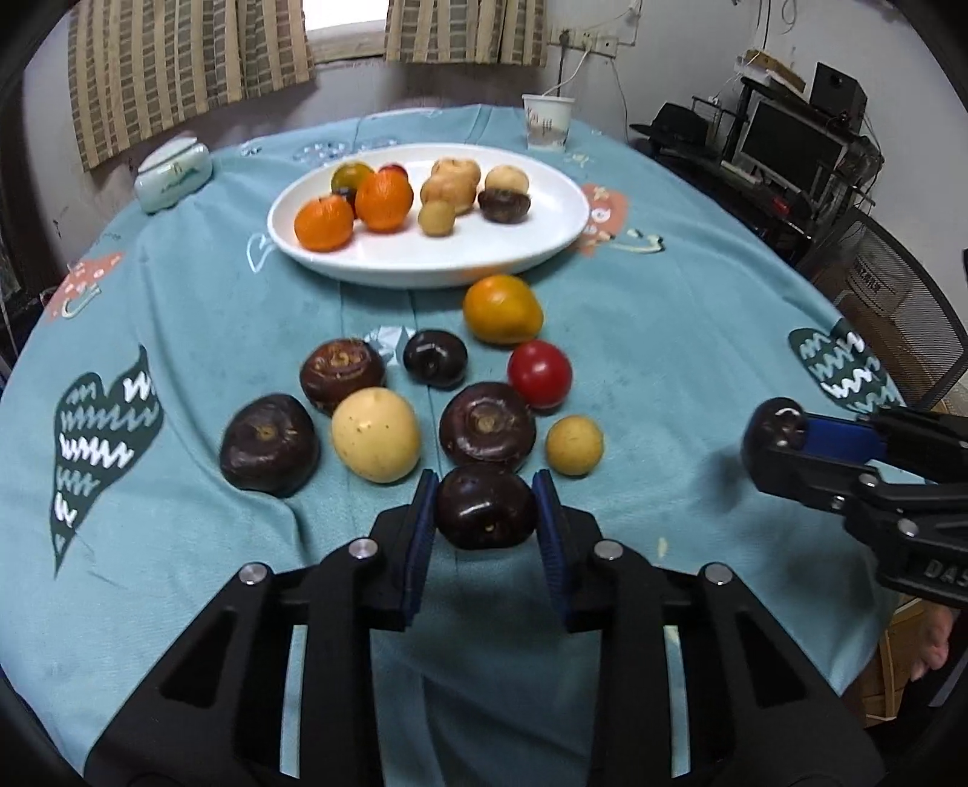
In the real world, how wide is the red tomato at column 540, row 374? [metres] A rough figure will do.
0.03 metres
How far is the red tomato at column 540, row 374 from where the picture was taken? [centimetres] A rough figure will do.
16 centimetres
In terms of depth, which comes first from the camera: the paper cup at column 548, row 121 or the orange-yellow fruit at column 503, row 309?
the orange-yellow fruit
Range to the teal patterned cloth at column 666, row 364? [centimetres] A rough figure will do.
20 centimetres
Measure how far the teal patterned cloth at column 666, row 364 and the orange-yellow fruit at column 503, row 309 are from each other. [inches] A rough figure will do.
4 inches
